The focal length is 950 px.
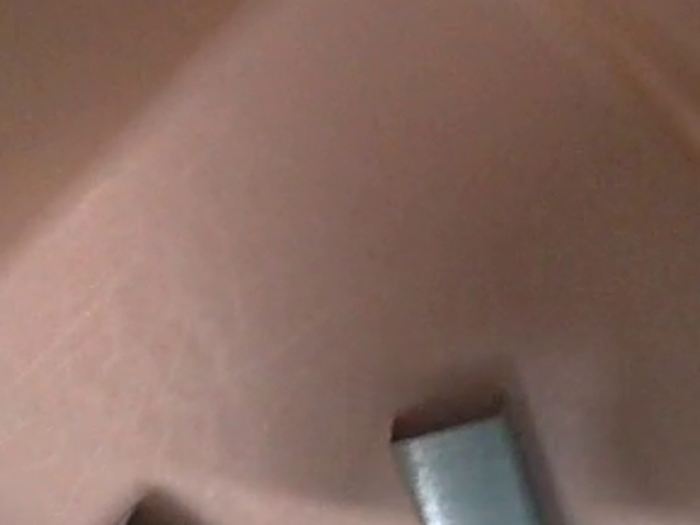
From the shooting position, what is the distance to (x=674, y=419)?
9.9cm

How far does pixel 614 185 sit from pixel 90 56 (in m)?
0.052

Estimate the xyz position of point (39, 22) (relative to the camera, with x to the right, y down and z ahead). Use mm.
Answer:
(-29, -23, 94)

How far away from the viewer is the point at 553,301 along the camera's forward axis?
97mm

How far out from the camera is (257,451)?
0.108m

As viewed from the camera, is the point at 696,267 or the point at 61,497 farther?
the point at 61,497

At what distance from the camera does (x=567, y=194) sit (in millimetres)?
93

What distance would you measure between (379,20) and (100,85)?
2.8 centimetres

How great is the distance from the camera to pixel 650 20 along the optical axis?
8.7 centimetres

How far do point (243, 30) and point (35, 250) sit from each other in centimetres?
3.3

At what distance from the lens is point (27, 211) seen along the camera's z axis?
3.99 inches

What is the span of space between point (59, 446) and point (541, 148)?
0.064m

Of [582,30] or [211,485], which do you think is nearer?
[582,30]

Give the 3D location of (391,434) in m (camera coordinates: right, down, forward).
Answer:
(0.005, 0.019, 0.104)

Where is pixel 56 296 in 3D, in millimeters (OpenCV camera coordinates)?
(-31, 4, 104)

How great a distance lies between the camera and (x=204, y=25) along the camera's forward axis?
9.2cm

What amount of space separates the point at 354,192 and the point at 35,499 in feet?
0.182

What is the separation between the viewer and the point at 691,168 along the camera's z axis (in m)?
0.092

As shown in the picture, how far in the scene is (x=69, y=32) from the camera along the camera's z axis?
94mm

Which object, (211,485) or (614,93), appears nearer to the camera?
(614,93)
